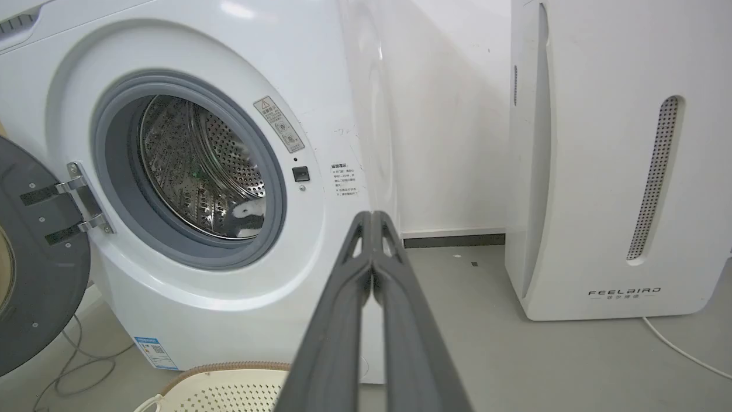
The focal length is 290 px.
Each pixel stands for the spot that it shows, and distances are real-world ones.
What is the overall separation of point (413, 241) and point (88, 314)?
1.188 metres

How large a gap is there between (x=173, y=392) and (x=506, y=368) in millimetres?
652

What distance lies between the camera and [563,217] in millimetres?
530

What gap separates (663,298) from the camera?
583 millimetres

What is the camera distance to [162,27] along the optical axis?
35.6 centimetres

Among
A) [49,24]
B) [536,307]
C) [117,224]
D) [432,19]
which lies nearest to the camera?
[49,24]

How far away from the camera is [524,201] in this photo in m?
0.608

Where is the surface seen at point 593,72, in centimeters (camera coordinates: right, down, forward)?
(34.5, -20.3, 42.3)

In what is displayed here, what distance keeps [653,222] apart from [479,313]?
414mm

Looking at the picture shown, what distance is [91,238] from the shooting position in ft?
1.719

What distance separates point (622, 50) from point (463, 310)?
628 mm

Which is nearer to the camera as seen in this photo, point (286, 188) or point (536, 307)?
point (286, 188)

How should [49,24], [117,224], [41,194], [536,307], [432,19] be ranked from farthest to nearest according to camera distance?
[432,19] > [536,307] > [117,224] > [41,194] > [49,24]

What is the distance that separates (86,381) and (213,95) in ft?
2.903

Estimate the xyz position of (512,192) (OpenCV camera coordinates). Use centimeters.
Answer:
(34.8, -3.3, 68.3)

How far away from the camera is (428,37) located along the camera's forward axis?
0.749 metres

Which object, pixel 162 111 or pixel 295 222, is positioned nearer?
pixel 295 222

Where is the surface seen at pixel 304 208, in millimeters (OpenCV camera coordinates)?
(-97, 4, 447)

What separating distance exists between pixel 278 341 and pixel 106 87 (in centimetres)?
51.5

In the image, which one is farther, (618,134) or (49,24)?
(618,134)

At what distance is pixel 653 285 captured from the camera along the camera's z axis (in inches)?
22.47

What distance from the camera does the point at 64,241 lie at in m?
0.470

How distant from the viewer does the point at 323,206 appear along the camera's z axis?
437 millimetres
